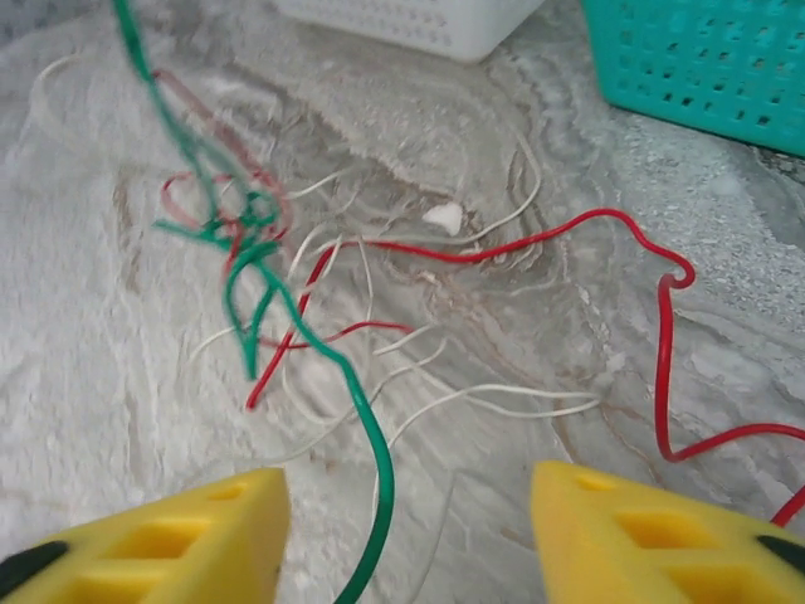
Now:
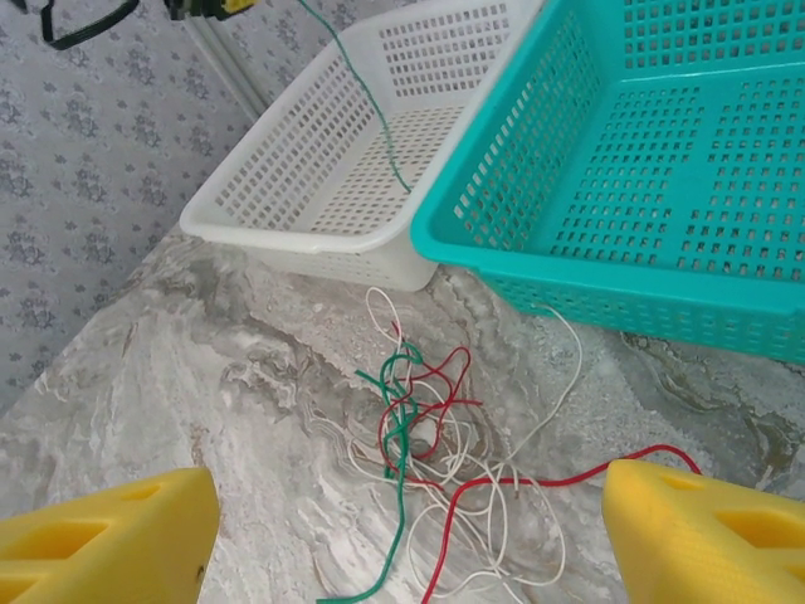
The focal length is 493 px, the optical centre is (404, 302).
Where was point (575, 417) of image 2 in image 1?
[670, 234]
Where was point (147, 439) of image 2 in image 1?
[59, 170]
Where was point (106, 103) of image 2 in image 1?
out of view
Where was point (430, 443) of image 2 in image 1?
[450, 230]
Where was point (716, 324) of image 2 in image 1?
out of view
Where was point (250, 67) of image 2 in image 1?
out of view
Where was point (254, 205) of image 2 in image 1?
out of view
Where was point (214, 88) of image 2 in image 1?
out of view
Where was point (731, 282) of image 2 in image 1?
out of view
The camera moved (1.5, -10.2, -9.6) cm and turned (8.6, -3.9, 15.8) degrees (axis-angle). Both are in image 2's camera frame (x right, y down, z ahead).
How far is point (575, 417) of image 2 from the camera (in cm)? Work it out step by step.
Match in image 1: (670, 234)
Lens distortion: small
Without the rotation = (670, 234) rotated by (-8.6, 3.9, -15.8) degrees = (689, 231)
Disparity in y = 231 − 417 = -186 px
Pixels from centre = 231 − 302 = -71 px
Depth = (focal length × move down − pixels from centre × move ahead) ÷ disparity = (493 × (-10.2) − (-71) × (-9.6)) ÷ (-186) = (-5028.6 − 681.6) ÷ (-186) = -5710.2 ÷ (-186) = 30.7 cm
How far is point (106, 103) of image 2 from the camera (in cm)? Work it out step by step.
Match in image 1: out of view, so can't triangulate
Depth ≈ 67.1 cm
